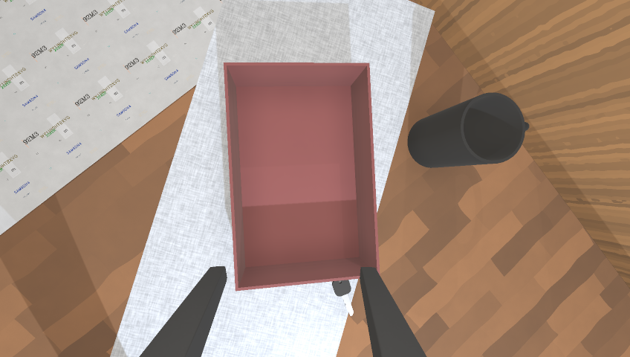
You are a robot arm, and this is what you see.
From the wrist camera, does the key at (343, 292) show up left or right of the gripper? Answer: right
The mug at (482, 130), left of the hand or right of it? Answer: right
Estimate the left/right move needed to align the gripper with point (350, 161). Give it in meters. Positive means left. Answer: -0.057
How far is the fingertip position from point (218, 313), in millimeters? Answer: 269
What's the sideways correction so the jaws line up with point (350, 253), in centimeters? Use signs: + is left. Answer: -5.7
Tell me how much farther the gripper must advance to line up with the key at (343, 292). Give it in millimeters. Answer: 165
